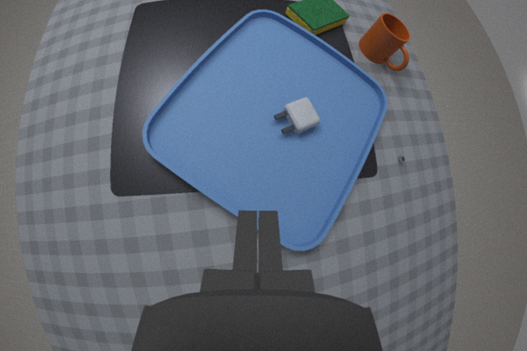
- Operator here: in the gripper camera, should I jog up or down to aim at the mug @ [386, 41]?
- up
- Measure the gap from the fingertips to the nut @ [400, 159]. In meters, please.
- 0.327 meters
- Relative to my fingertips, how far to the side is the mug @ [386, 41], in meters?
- right by 0.218 meters
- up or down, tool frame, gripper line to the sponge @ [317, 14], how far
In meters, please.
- up by 0.151 meters
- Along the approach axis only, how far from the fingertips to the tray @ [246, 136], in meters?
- 0.195 meters
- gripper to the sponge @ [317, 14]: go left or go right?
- right
